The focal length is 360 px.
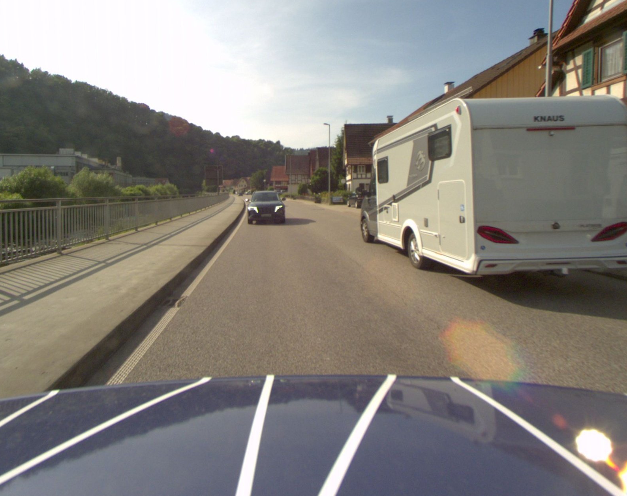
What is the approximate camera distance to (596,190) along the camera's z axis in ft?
13.2

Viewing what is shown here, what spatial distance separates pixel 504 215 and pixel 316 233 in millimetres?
10323

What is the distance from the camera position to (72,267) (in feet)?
22.1

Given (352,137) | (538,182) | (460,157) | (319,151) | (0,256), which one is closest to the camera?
(538,182)

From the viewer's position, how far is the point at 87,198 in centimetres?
7117

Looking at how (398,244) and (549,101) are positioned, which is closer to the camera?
(549,101)

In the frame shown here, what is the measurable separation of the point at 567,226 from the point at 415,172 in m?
2.99

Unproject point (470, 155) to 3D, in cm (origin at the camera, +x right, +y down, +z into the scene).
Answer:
(212, -129, 509)

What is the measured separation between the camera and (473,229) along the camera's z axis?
16.4 ft

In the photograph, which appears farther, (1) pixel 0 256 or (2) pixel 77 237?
(2) pixel 77 237

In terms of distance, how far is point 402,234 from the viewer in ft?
24.8

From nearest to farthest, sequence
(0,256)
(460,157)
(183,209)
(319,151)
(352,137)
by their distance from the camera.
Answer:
(460,157)
(0,256)
(183,209)
(352,137)
(319,151)

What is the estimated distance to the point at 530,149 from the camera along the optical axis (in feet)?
12.8

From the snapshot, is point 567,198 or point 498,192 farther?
point 498,192

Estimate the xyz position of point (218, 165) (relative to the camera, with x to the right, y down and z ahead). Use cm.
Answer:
(-1227, -1034, 4338)

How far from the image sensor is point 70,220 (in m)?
7.67

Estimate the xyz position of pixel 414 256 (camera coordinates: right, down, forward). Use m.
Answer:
(1.80, 0.11, 6.97)

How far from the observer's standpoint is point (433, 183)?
5.98 metres

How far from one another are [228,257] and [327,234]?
5514mm

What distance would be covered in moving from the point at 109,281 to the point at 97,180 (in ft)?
265

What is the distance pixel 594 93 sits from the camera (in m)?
4.09

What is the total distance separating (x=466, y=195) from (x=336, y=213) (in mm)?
21809

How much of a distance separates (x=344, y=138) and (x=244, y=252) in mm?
46902
